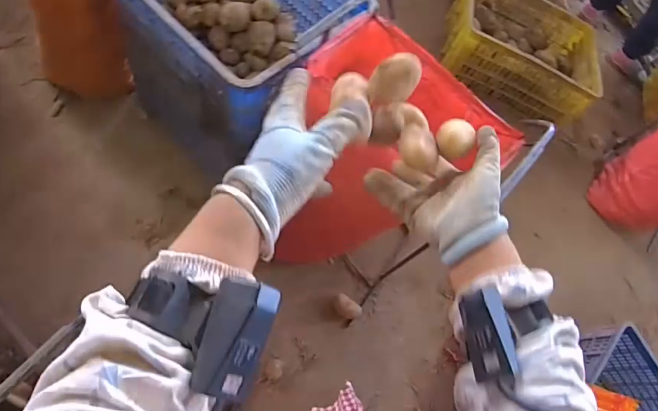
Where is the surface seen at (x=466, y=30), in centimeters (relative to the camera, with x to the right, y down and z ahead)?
(45.2, -56.0, 137.8)

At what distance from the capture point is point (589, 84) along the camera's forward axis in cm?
133.4

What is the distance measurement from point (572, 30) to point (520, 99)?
0.42 meters

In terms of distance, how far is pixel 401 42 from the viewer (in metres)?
0.72

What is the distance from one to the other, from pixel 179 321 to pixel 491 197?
0.940 feet

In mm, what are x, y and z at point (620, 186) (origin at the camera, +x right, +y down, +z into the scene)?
(1041, -90, 1417)

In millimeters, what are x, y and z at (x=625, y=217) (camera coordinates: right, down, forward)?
(1056, 18, 1405)

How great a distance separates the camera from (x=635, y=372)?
115.1 cm

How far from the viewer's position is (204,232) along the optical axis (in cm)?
29.0

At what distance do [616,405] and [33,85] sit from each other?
1.94 meters

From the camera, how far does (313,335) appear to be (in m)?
1.21

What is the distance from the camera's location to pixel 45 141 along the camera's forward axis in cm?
122.4

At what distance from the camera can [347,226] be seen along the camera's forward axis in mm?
1256

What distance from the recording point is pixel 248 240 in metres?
0.29

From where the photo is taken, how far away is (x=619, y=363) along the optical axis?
117.7 cm
